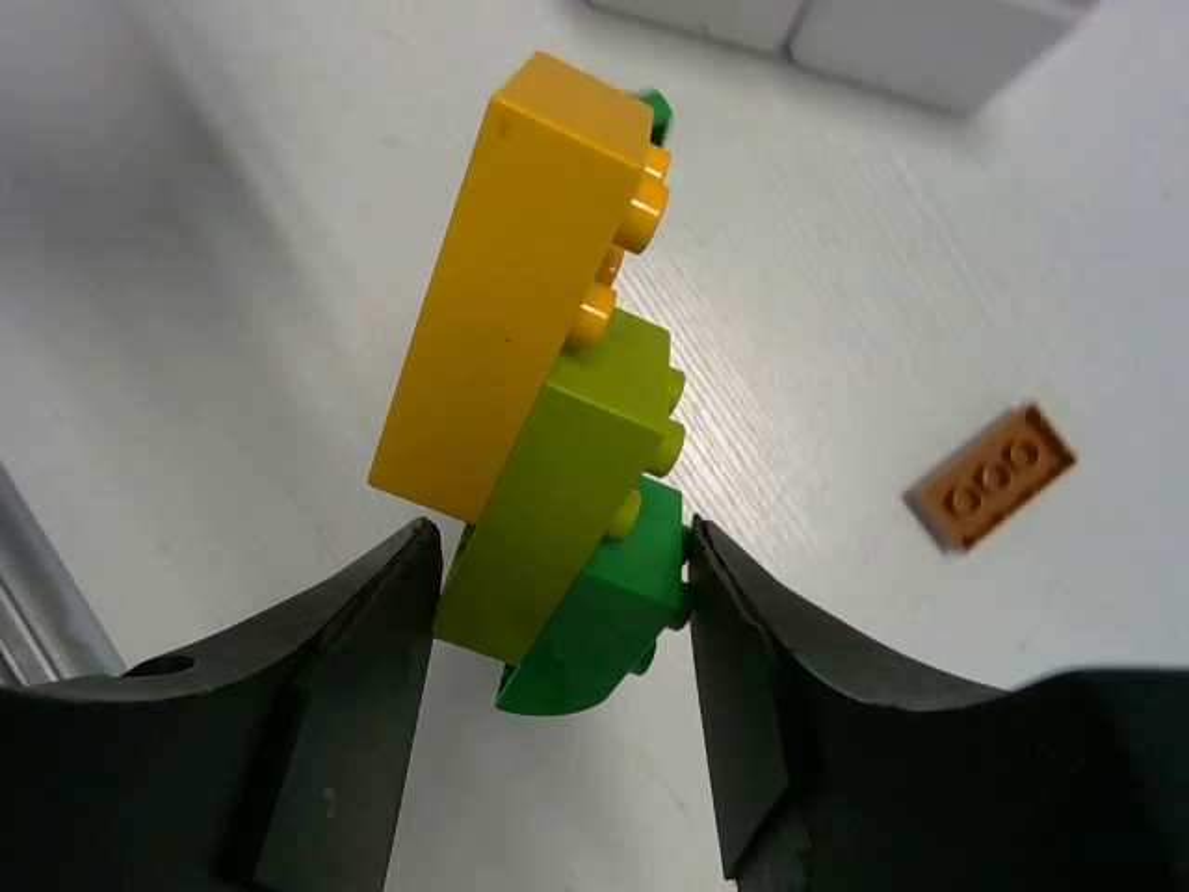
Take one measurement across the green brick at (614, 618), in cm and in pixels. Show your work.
True size: about 4.8 cm
Opposite edges: (546, 714), (681, 525)
Size in the image = sqrt((681 - 546)^2 + (714 - 525)^2) = 232 px
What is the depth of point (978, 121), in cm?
32.1
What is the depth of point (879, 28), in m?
0.281
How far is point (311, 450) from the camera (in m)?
0.298
